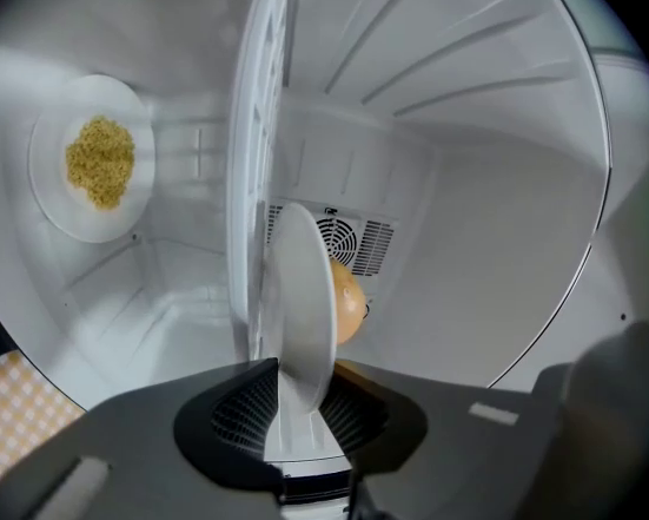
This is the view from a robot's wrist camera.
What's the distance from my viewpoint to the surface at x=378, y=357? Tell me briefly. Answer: Roughly 290 mm.
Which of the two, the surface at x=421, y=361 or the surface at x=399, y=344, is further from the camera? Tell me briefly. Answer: The surface at x=399, y=344, by depth.
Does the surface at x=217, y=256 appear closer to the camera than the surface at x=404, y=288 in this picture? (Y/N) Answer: Y.
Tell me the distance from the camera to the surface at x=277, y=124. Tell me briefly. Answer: Estimated at 171 mm.
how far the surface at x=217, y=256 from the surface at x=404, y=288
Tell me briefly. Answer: Around 284 mm, point to point.
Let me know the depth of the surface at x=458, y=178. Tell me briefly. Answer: The depth is 181 mm.
